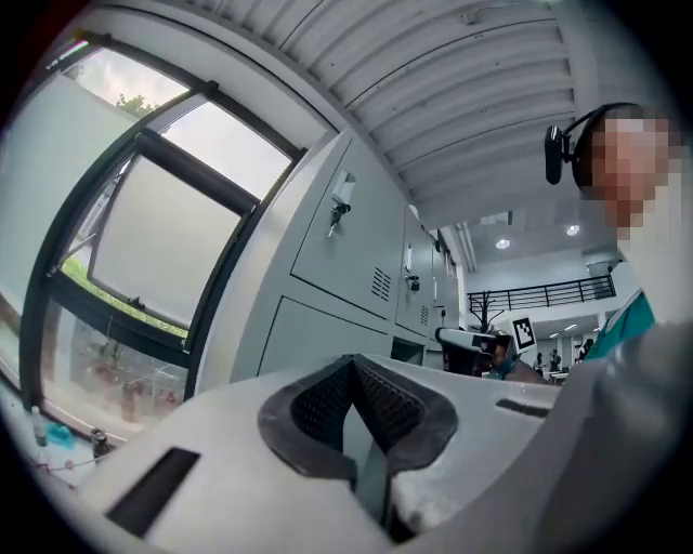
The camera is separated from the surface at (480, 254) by 5.13 metres.
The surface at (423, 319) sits 0.53 metres from the camera.
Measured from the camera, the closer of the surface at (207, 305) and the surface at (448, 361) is the surface at (448, 361).
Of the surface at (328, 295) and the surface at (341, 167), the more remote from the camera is the surface at (341, 167).
